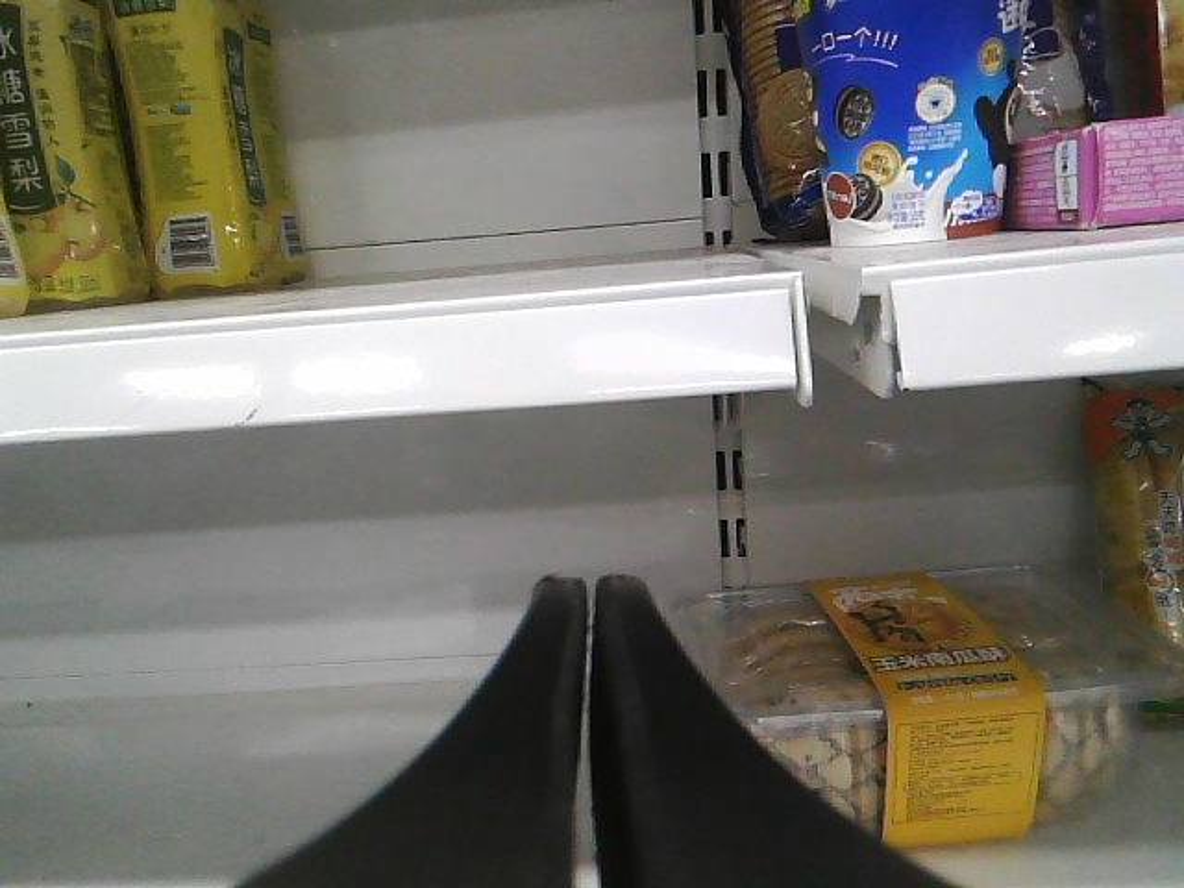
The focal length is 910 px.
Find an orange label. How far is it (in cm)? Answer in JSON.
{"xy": [931, 698], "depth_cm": 42.8}
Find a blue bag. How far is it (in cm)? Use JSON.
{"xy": [901, 110], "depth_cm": 34.8}
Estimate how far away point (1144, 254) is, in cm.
22.9
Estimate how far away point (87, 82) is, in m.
0.447
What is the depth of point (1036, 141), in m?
0.349
